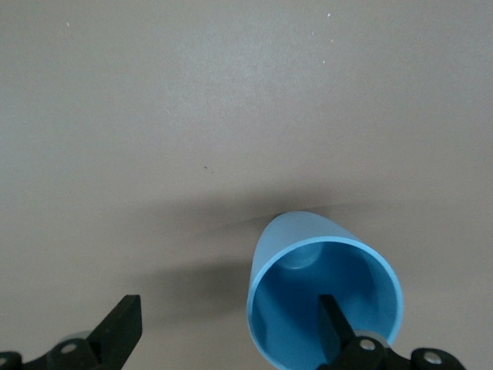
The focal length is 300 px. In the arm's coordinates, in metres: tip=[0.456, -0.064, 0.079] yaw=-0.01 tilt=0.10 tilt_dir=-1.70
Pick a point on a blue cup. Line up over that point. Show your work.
Blue cup: pixel (306, 257)
Going straight down, the gripper lands at: (237, 245)
Error right in the picture ≈ 0.055 m
Error up in the picture ≈ -0.007 m
Picture right, in the arm's axes = (cos(yaw), sin(yaw)) = (cos(-0.01), sin(-0.01)) = (1.000, -0.010)
Picture up, in the arm's axes = (-sin(yaw), cos(yaw)) = (0.010, 1.000)
Move = error right * picture right + error up * picture up = 0.055 * (1.000, -0.010) + (-0.007) * (0.010, 1.000) = (0.055, -0.008) m
New position = tip + move = (0.456, -0.064) + (0.055, -0.008) = (0.511, -0.072) m
Distance to move = sqrt(0.055^2 + (-0.008)^2) = 0.056 m
Already lined up (within 0.02 m)? 0.056 >= 0.02, so no
